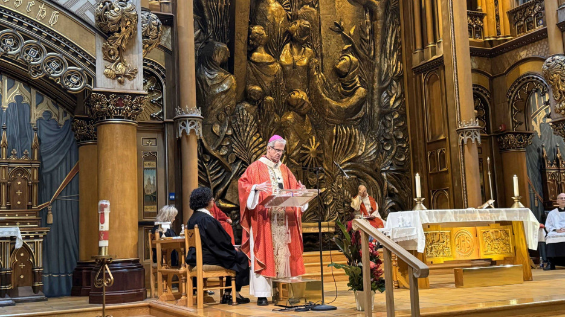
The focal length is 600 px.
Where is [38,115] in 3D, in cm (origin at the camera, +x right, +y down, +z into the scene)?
(-392, -70, 961)

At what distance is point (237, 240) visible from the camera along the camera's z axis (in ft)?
37.8

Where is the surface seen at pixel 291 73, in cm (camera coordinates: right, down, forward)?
(19, -181, 1269)

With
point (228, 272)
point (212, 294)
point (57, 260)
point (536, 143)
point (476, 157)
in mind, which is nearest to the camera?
point (228, 272)

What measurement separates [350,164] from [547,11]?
493cm

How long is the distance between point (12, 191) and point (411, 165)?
330 inches

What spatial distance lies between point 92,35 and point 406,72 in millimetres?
8150

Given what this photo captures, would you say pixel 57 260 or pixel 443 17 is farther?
pixel 443 17

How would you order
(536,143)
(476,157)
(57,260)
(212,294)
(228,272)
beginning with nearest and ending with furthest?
1. (228,272)
2. (212,294)
3. (57,260)
4. (476,157)
5. (536,143)

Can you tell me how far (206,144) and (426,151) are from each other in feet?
16.9

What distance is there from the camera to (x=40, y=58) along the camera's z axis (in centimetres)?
750

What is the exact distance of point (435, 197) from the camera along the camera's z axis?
13250 mm

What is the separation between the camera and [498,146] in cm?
1381

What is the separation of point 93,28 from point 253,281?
12.7ft

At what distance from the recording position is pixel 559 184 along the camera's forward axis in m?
14.8

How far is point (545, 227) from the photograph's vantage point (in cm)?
1129

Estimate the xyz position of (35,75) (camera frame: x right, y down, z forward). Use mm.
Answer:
(-3080, -1034, 7477)

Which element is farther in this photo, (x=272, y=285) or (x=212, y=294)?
(x=212, y=294)

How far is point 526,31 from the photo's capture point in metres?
13.0

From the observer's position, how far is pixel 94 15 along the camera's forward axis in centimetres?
771

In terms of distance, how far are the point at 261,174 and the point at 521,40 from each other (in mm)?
8644

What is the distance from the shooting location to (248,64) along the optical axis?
1216 cm

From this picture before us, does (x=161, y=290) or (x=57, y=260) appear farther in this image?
(x=57, y=260)
